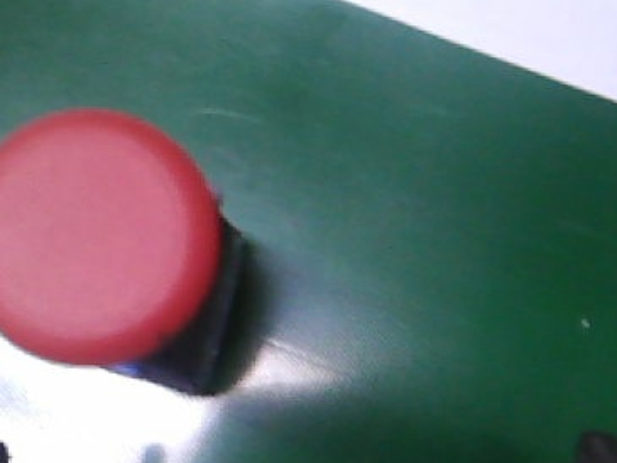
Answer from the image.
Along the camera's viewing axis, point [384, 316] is 19 centimetres out.
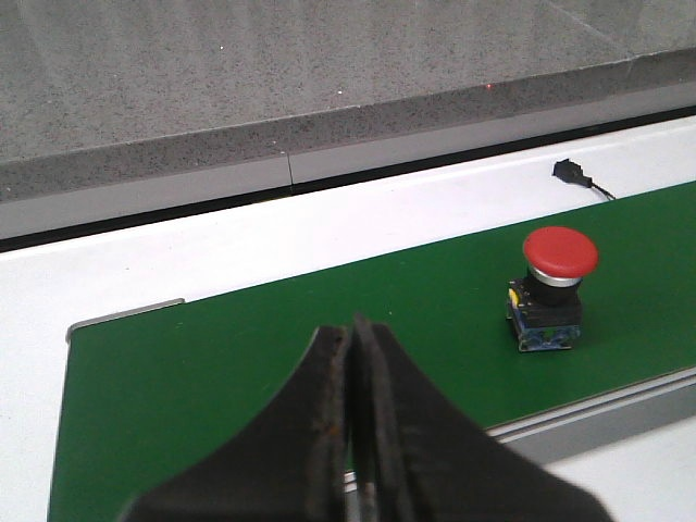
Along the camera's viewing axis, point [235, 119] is 51 centimetres out.
